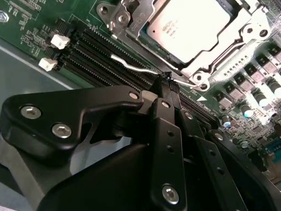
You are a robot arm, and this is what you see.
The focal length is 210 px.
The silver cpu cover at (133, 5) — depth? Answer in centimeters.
13.2 cm
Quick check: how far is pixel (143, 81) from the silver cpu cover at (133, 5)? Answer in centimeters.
5.8 cm
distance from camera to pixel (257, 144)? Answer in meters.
0.210 m
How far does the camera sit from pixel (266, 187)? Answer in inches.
3.5 in
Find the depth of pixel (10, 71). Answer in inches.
6.3 in
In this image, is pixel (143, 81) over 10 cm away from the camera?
yes
